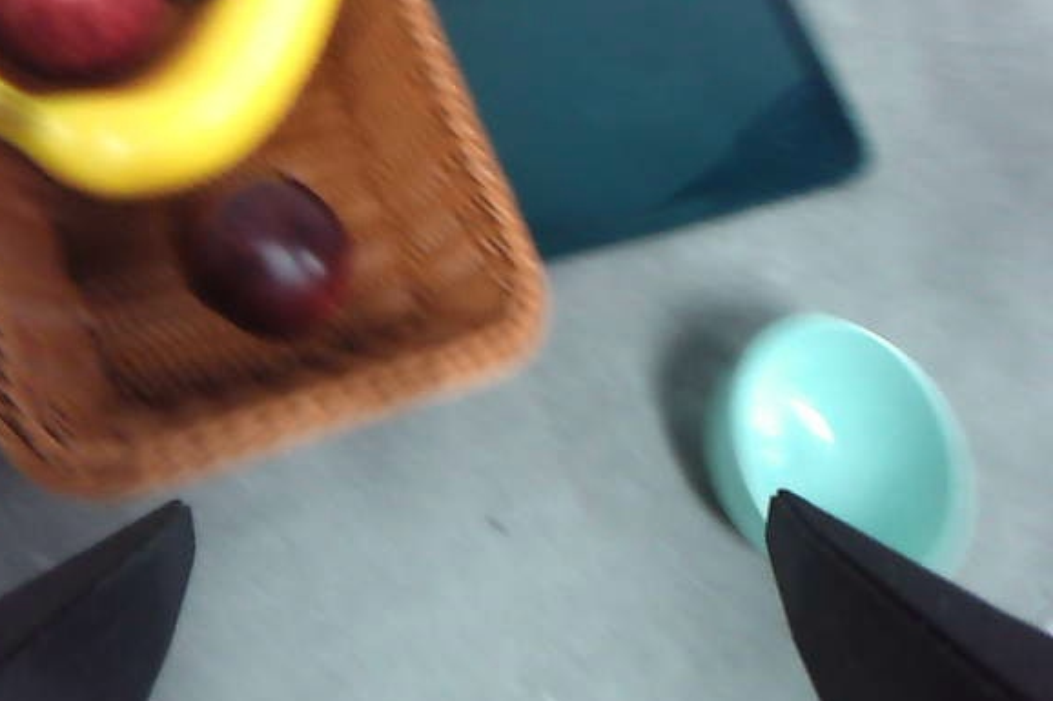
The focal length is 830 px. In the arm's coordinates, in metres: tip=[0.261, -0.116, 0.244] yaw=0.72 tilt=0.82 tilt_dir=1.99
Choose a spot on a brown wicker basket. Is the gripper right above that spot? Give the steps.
Brown wicker basket: at (119, 390)
Spot straight below the gripper: (315, 620)
Error right in the image ≈ -0.080 m
Error up in the image ≈ 0.079 m
Image right, in the arm's axes = (cos(yaw), sin(yaw)) = (cos(0.72), sin(0.72)) = (0.752, 0.659)
Image up, in the arm's axes = (-sin(yaw), cos(yaw)) = (-0.659, 0.752)
Move = error right · image right + error up · image up = -0.080 · (0.752, 0.659) + 0.079 · (-0.659, 0.752) = (-0.112, 0.007) m
Target = tip + move = (0.261, -0.116) + (-0.112, 0.007) = (0.149, -0.109) m
Length of the move = √((-0.112)² + 0.007²) = 0.112 m
Lined up (within 0.02 m)? 0.112 ≥ 0.02, so no
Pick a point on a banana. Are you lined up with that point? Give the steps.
Banana: at (164, 132)
Spot straight below the gripper: (315, 620)
Error right in the image ≈ -0.074 m
Error up in the image ≈ 0.163 m
Image right, in the arm's axes = (cos(yaw), sin(yaw)) = (cos(0.72), sin(0.72)) = (0.752, 0.659)
Image up, in the arm's axes = (-sin(yaw), cos(yaw)) = (-0.659, 0.752)
Move = error right · image right + error up · image up = -0.074 · (0.752, 0.659) + 0.163 · (-0.659, 0.752) = (-0.163, 0.074) m
Target = tip + move = (0.261, -0.116) + (-0.163, 0.074) = (0.098, -0.042) m
Length of the move = √((-0.163)² + 0.074²) = 0.179 m
Lined up (within 0.02 m)? 0.179 ≥ 0.02, so no
